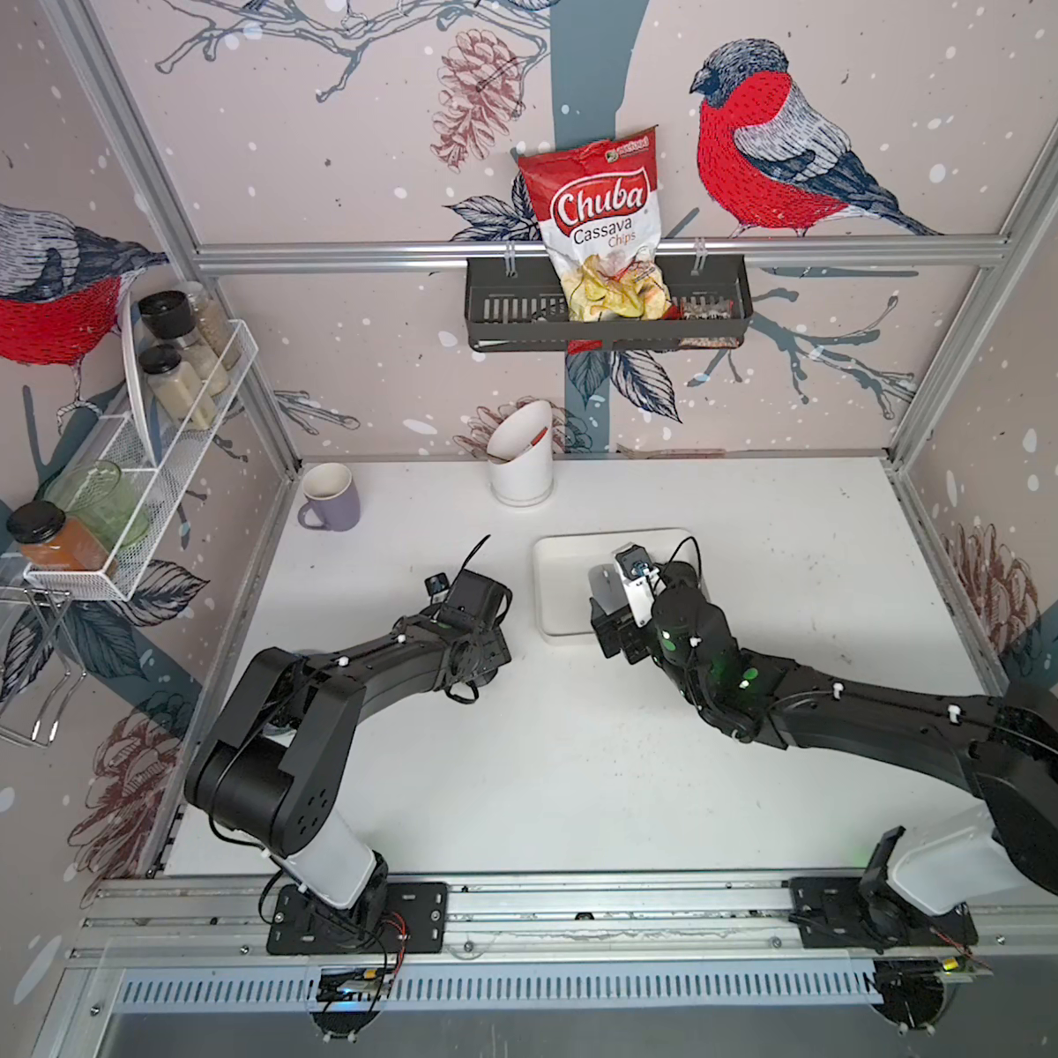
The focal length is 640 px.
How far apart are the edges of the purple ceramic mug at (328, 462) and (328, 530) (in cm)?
11.5
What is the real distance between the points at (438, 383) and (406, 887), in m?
0.79
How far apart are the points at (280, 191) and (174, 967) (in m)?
0.98
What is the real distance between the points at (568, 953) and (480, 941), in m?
0.10
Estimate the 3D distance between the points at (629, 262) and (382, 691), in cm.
63.8
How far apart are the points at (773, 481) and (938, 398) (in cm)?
32.0
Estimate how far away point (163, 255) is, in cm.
90.8
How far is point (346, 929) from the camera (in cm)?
67.2
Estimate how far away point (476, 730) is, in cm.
89.7
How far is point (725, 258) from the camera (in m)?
0.93
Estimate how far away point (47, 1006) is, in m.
0.70
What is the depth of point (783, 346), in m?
1.13
